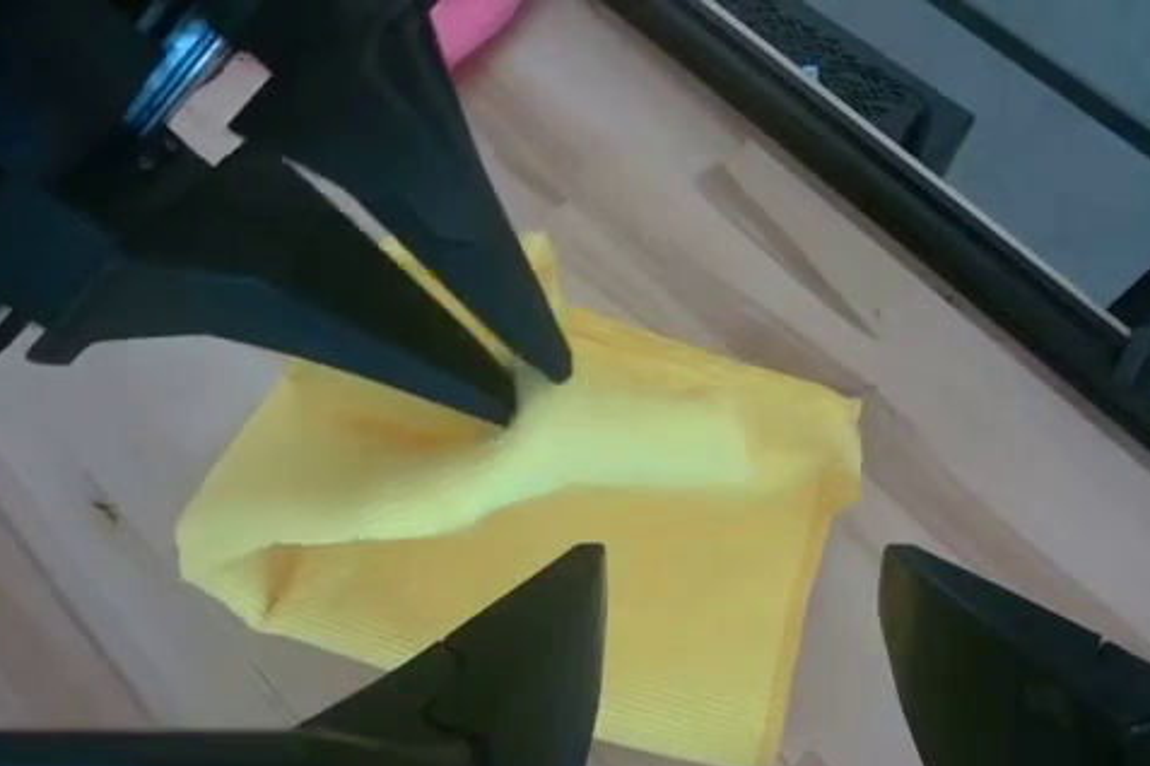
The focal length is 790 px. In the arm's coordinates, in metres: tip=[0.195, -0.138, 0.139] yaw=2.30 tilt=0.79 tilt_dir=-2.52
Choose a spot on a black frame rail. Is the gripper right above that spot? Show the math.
Black frame rail: pixel (1115, 350)
Spot straight below the gripper: (654, 693)
Offset right in the image ~ 0.179 m
Offset up in the image ~ 0.130 m
Image right, in the arm's axes = (cos(yaw), sin(yaw)) = (cos(2.30), sin(2.30)) = (-0.666, 0.746)
Image up, in the arm's axes = (-sin(yaw), cos(yaw)) = (-0.746, -0.666)
Move = offset right * image right + offset up * image up = 0.179 * (-0.666, 0.746) + 0.130 * (-0.746, -0.666) = (-0.216, 0.047) m
New position = tip + move = (0.195, -0.138) + (-0.216, 0.047) = (-0.021, -0.091) m
Length of the move = sqrt((-0.216)**2 + 0.047**2) = 0.221 m
Lined up (within 0.02 m)? 0.221 >= 0.02, so no
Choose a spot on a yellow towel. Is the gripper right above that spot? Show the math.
Yellow towel: pixel (471, 490)
Spot straight below the gripper: (654, 693)
Offset right in the image ~ -0.048 m
Offset up in the image ~ 0.031 m
Image right, in the arm's axes = (cos(yaw), sin(yaw)) = (cos(2.30), sin(2.30)) = (-0.666, 0.746)
Image up, in the arm's axes = (-sin(yaw), cos(yaw)) = (-0.746, -0.666)
Move = offset right * image right + offset up * image up = -0.048 * (-0.666, 0.746) + 0.031 * (-0.746, -0.666) = (0.009, -0.056) m
New position = tip + move = (0.195, -0.138) + (0.009, -0.056) = (0.204, -0.194) m
Length of the move = sqrt(0.009**2 + (-0.056)**2) = 0.057 m
Lined up (within 0.02 m)? 0.057 >= 0.02, so no
